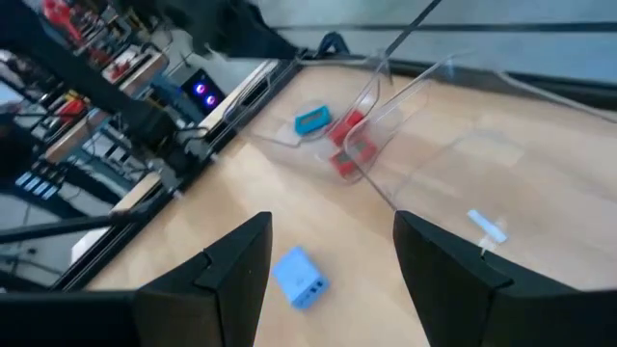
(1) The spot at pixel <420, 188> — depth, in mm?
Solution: approximately 379 millimeters
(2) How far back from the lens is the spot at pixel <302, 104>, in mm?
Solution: approximately 629 millimeters
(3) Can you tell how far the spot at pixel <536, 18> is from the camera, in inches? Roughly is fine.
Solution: approximately 66 inches
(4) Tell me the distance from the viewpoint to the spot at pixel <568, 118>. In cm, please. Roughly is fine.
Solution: approximately 34 centimeters
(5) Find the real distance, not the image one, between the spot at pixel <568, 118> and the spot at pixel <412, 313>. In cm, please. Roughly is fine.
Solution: approximately 27 centimeters
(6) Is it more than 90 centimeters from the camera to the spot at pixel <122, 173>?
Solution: yes
